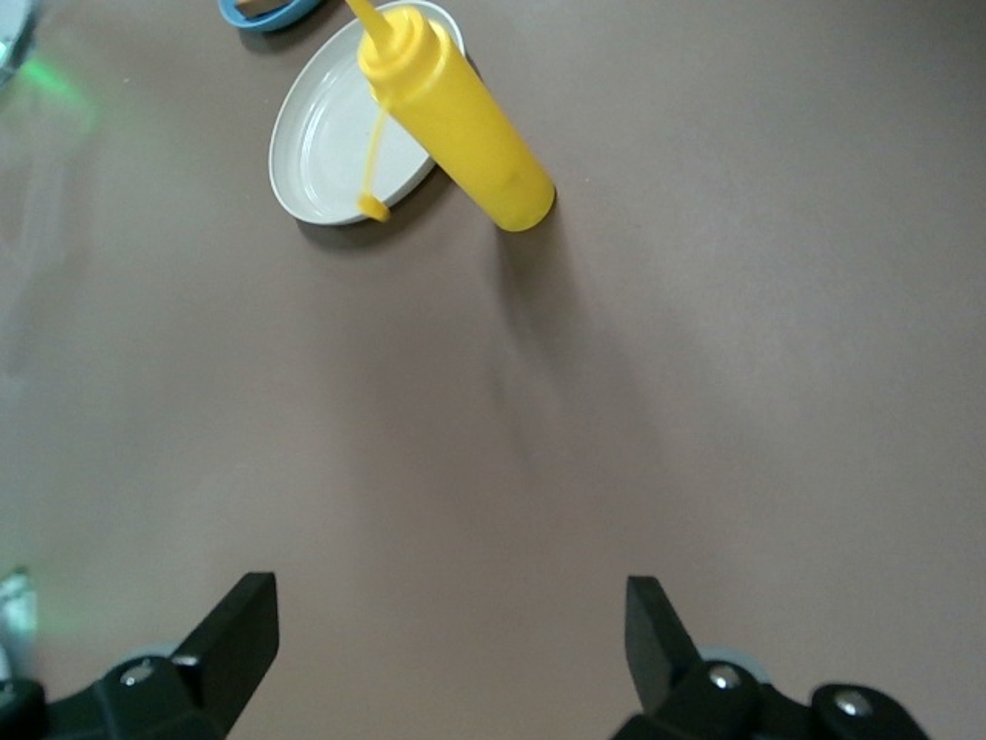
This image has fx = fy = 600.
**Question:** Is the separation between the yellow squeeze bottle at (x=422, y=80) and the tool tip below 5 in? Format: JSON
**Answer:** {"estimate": false}

